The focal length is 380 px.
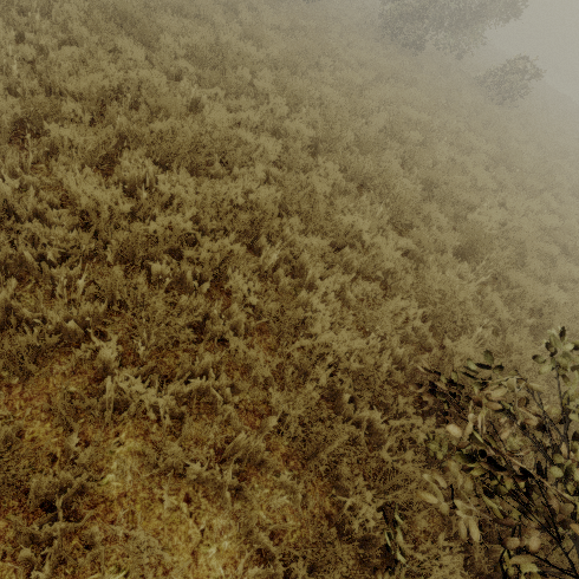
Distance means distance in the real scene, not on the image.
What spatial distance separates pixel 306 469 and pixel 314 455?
0.53 feet

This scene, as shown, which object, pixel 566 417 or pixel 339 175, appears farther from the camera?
pixel 339 175

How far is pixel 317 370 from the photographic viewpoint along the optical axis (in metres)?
3.99

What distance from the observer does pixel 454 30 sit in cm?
1809

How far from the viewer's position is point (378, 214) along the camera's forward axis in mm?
6672

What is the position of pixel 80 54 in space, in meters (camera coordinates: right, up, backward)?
(-3.57, 4.01, -6.39)

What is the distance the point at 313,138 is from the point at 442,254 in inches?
139

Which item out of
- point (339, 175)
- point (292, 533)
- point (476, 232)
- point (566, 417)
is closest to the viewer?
point (566, 417)

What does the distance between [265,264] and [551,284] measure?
5.88 m

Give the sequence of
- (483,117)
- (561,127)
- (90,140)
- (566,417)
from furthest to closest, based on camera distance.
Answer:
(561,127)
(483,117)
(90,140)
(566,417)

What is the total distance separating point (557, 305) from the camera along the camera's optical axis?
672 cm

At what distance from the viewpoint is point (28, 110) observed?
4.89 metres

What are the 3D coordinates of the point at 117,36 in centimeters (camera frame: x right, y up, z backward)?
(-332, 489, -720)

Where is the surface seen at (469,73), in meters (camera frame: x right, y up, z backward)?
(9.78, 11.72, -20.33)

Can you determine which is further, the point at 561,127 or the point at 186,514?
the point at 561,127

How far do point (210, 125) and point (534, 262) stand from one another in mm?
6486

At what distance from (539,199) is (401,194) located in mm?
4756

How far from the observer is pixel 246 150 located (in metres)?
6.26

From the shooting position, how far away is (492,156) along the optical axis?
1148 centimetres

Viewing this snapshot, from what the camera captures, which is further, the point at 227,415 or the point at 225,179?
the point at 225,179

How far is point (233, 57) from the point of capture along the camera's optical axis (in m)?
8.21

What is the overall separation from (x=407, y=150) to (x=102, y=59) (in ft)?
20.9

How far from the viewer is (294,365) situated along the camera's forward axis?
418 centimetres
